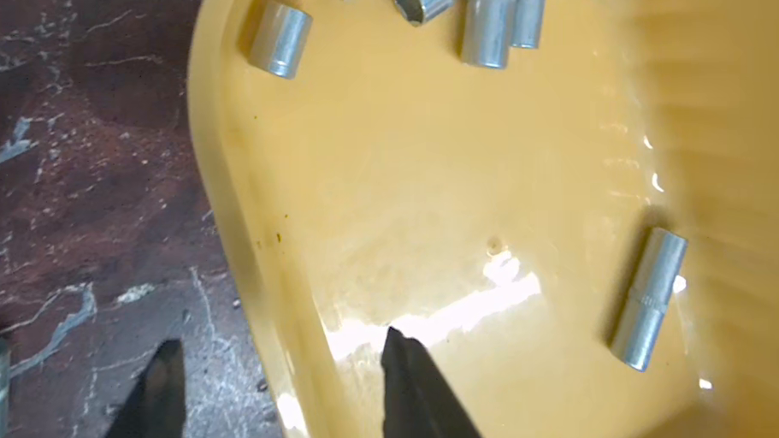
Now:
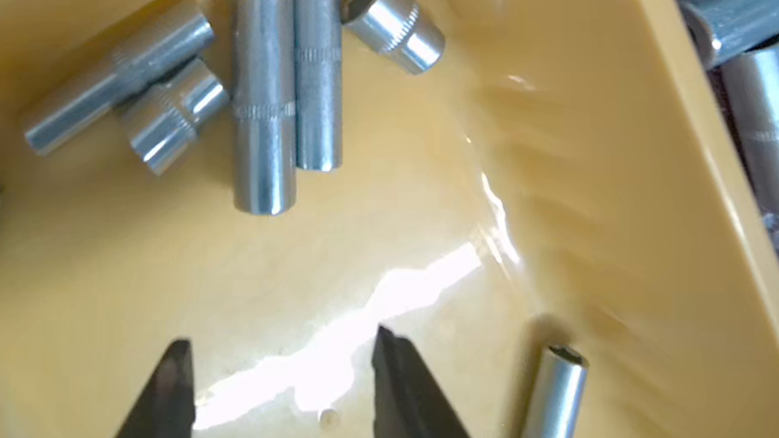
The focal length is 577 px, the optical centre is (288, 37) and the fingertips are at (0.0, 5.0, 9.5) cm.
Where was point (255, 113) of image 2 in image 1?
out of view
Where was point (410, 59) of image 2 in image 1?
out of view
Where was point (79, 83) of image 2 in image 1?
out of view
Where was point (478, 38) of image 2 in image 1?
out of view
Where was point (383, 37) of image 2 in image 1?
out of view
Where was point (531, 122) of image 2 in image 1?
[680, 41]
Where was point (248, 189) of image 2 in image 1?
[477, 48]
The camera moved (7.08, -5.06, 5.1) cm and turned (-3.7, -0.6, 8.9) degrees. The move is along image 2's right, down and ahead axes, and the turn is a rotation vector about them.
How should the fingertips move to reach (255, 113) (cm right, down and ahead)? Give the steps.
Match in image 1: out of view, so can't triangulate
Depth by eye ≈ 13.1 cm
Right of the camera = (x - centre x) * depth / focal length = (255 - 288) * 13.1 / 577 = -0.7 cm
Down from the camera = (y - centre y) * depth / focal length = (113 - 37) * 13.1 / 577 = 1.7 cm
From the fingertips = (right, down, depth) - fingertips = (-0.7, 1.7, 13.1) - (0.0, 5.0, 9.5) = (-0.7, -3.3, 3.6) cm
Between the fingers? no
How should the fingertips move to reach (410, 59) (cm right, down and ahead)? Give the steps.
Match in image 1: out of view, so can't triangulate
Depth by eye ≈ 14.0 cm
Right of the camera = (x - centre x) * depth / focal length = (410 - 288) * 14.0 / 577 = 3.0 cm
Down from the camera = (y - centre y) * depth / focal length = (59 - 37) * 14.0 / 577 = 0.5 cm
From the fingertips = (right, down, depth) - fingertips = (3.0, 0.5, 14.0) - (0.0, 5.0, 9.5) = (3.0, -4.5, 4.5) cm
Between the fingers? no
